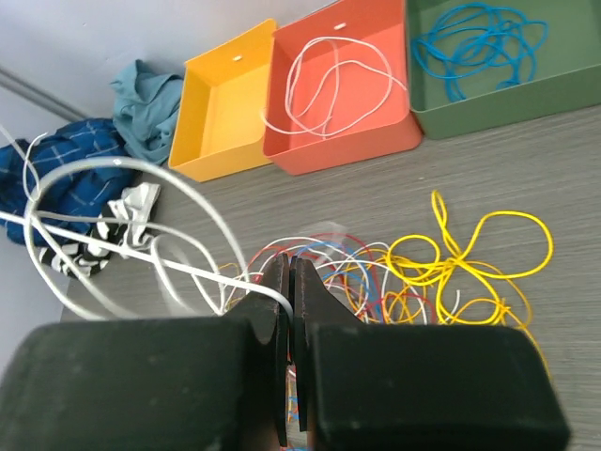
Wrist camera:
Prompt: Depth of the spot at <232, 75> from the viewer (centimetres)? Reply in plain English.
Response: From where the picture was taken, the spot at <232, 75> is about 62.5 cm away.

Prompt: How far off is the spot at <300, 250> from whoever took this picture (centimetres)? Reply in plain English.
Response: The distance from the camera to the spot at <300, 250> is 44.1 cm.

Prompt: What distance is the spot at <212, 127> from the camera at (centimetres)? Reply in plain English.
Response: The camera is separated from the spot at <212, 127> by 62.1 cm.

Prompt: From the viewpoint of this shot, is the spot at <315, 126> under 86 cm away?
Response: yep

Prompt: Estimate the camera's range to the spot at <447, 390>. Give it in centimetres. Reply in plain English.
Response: Measured from the camera, the spot at <447, 390> is 3.1 cm away.

